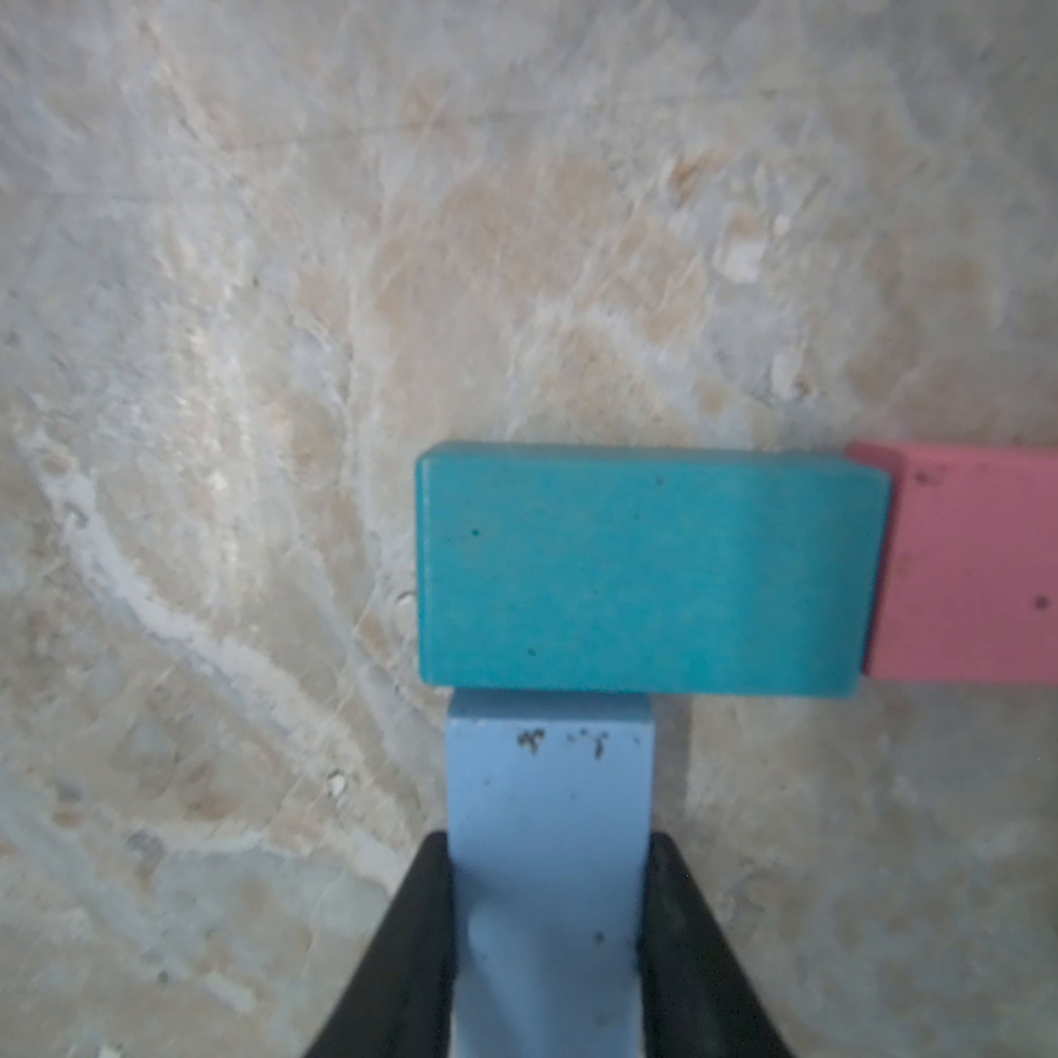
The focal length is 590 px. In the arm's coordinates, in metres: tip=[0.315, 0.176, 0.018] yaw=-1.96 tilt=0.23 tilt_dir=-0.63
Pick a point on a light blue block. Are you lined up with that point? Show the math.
Light blue block: pixel (550, 796)
Going straight down, the gripper lands at: (558, 866)
Gap right in the image ≈ -0.001 m
Gap up in the image ≈ 0.019 m
Image right, in the arm's axes = (cos(yaw), sin(yaw)) = (cos(-1.96), sin(-1.96)) = (-0.379, -0.925)
Image up, in the arm's axes = (-sin(yaw), cos(yaw)) = (0.925, -0.379)
Move = gap right * image right + gap up * image up = -0.001 * (-0.379, -0.925) + 0.019 * (0.925, -0.379) = (0.018, -0.006) m
Target = tip + move = (0.315, 0.176) + (0.018, -0.006) = (0.333, 0.170) m
Distance to move = sqrt(0.018^2 + (-0.006)^2) = 0.019 m
Lined up (within 0.02 m)? 0.019 < 0.02, so yes
